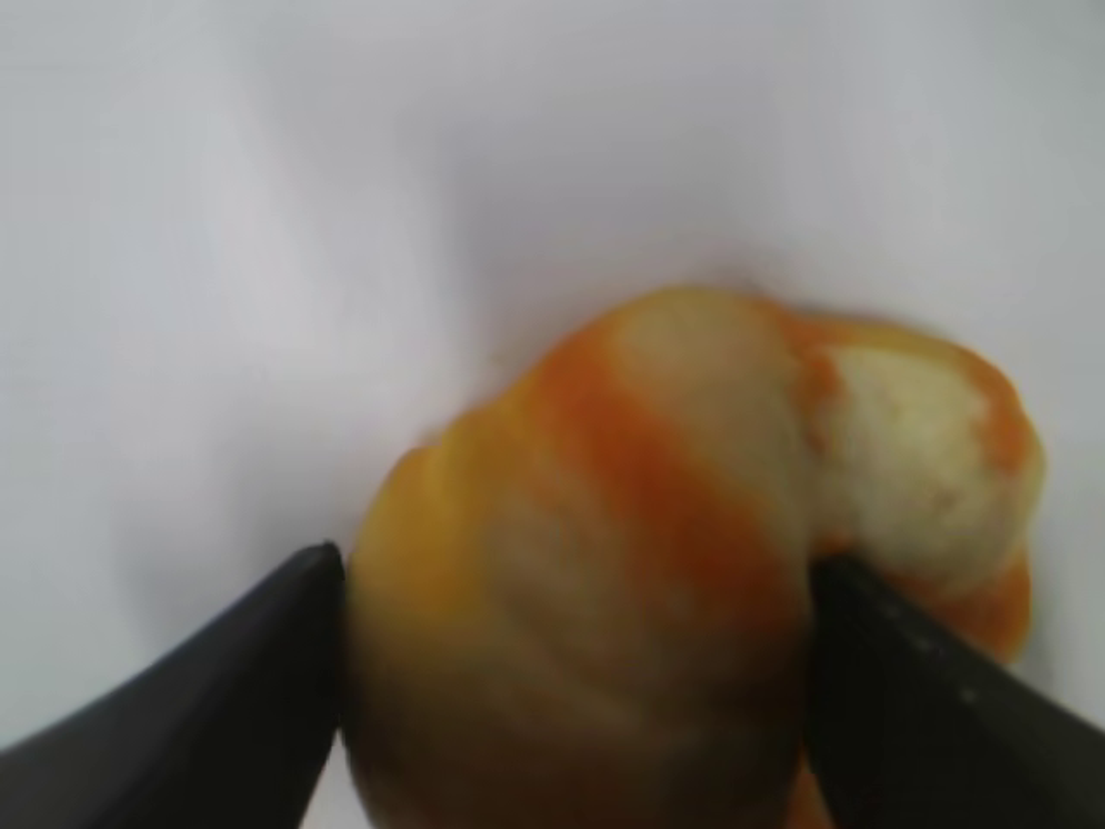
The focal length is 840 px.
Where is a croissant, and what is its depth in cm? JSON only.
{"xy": [656, 434], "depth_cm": 10.1}
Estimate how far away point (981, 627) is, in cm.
12.5
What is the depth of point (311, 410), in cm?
12.5
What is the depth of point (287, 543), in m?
0.13
